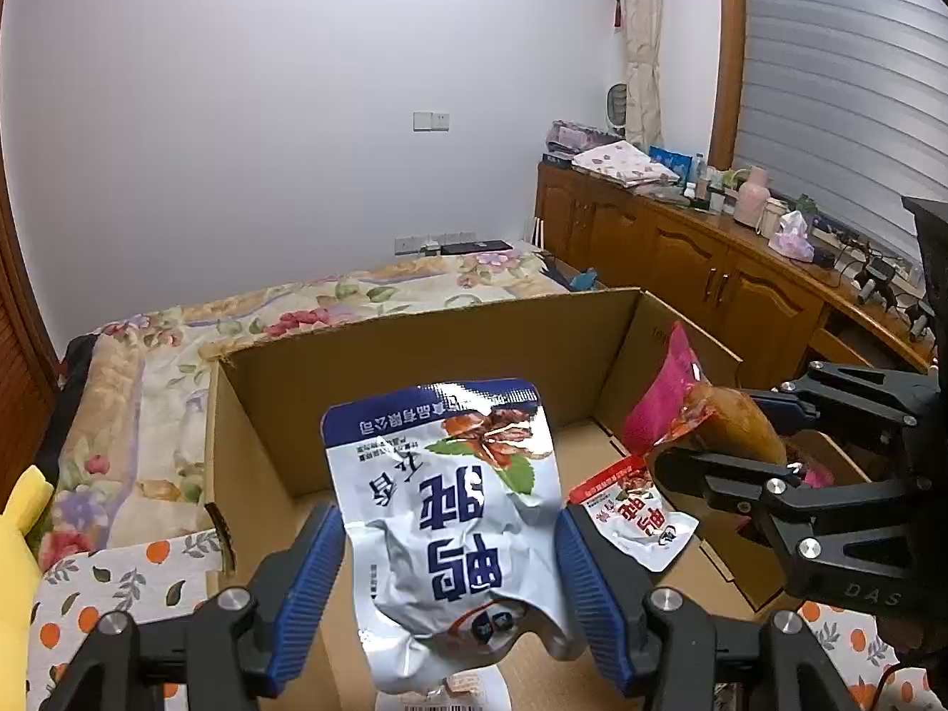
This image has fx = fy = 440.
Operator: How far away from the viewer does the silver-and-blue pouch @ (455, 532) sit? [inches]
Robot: 4 in
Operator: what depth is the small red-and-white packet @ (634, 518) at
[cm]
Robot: 28 cm
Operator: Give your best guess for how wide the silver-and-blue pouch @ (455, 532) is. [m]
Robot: 0.05 m
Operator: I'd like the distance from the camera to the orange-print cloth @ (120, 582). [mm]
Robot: 220 mm
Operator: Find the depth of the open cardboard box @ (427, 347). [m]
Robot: 0.27 m
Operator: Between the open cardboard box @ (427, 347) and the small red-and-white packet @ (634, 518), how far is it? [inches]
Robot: 7 in
